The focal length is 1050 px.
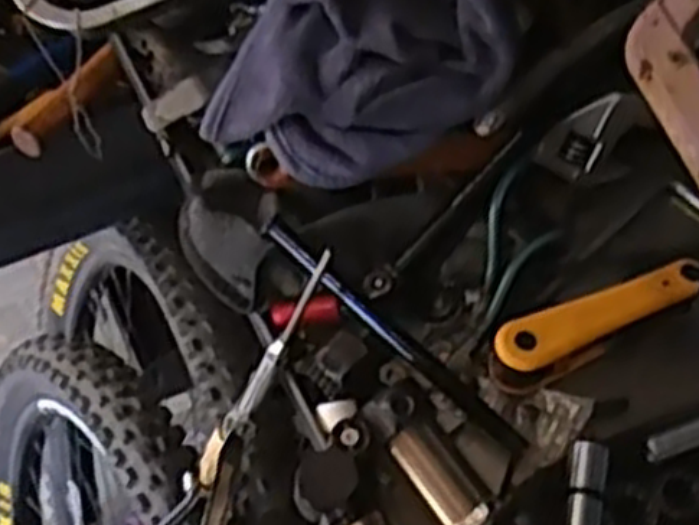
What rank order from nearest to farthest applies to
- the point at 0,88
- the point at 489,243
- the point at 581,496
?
1. the point at 581,496
2. the point at 489,243
3. the point at 0,88

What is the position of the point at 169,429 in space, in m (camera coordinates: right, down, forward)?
(-0.139, 0.129, 0.829)

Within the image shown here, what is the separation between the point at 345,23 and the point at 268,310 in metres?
0.159

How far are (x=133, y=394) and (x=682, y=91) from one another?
2.023ft

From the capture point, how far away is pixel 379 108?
0.555 metres

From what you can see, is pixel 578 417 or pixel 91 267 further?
pixel 91 267

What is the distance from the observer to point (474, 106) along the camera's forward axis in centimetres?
56.1

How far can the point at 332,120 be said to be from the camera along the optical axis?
56.7cm

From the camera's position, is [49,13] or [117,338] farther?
[117,338]

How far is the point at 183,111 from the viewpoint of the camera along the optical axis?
0.646 meters

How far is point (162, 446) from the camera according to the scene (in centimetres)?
79.3

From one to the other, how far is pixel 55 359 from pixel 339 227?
421mm

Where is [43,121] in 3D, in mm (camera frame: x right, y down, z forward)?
(-224, -103, 797)

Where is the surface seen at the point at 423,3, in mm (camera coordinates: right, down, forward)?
(39, -138, 561)

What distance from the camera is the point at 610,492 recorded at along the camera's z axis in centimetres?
54.5

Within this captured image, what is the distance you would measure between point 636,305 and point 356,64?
199mm

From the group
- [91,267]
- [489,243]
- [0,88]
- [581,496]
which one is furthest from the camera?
[91,267]

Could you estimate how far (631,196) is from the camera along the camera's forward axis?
638 millimetres

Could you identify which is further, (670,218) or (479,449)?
(670,218)

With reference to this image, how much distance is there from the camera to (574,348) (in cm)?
55.0

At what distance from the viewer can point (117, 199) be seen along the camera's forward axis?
899 millimetres

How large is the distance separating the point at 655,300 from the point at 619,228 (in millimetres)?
67

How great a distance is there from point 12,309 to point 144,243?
0.693 m
